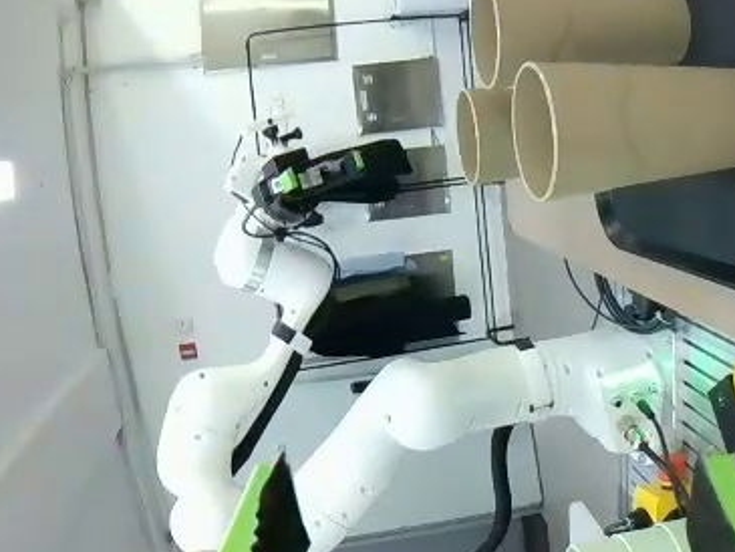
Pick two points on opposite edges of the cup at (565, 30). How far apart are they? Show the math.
Actual span ~ 16.9 cm
Edge pixels: (472, 30), (689, 30)
Span in the image = 689 - 472 = 217 px
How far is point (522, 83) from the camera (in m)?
0.457
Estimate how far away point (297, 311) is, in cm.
106.0
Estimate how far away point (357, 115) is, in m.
4.159
